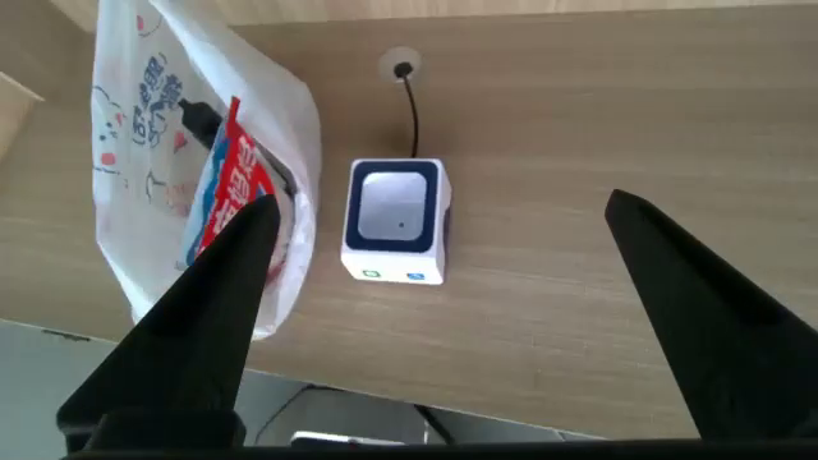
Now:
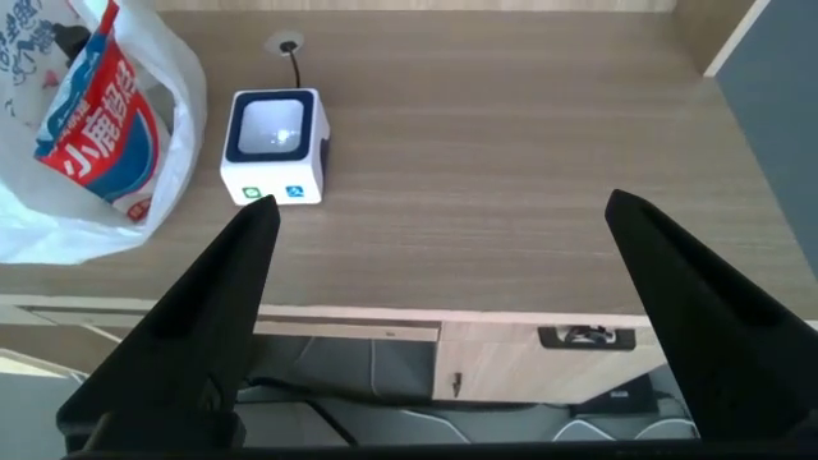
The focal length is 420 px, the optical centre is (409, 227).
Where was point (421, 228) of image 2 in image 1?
[553, 325]
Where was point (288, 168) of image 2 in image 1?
[410, 258]
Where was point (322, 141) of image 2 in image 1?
[445, 214]
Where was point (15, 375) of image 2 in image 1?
hidden
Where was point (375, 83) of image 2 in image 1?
[502, 122]
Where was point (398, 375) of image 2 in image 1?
hidden
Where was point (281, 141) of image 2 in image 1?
[403, 225]
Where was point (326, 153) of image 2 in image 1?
[448, 224]
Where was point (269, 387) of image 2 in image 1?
hidden
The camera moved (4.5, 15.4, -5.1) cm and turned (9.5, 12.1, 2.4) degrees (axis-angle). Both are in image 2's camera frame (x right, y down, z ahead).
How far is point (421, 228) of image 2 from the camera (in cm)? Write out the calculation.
In image 1: (553, 325)
Lens distortion: small
Corrected for the turn = (553, 325) rotated by (-9.5, -12.1, -2.4) degrees = (469, 391)
Disparity in y = 391 − 228 = 163 px
Pixels from centre = 391 − 227 = 164 px
Depth = (focal length × move down − pixels from centre × move ahead) / disparity = (420 × 15.4 − 164 × (-5.1)) / 163 = (6468 − (-836.4)) / 163 = 7304.4 / 163 = 44.8 cm
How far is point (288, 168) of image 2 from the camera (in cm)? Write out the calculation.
In image 1: (410, 258)
Lens distortion: small
Corrected for the turn = (410, 258) rotated by (-9.5, -12.1, -2.4) degrees = (322, 333)
Disparity in y = 333 − 168 = 165 px
Pixels from centre = 333 − 227 = 106 px
Depth = (focal length × move down − pixels from centre × move ahead) / disparity = (420 × 15.4 − 106 × (-5.1)) / 165 = (6468 − (-540.6)) / 165 = 7008.6 / 165 = 42.5 cm
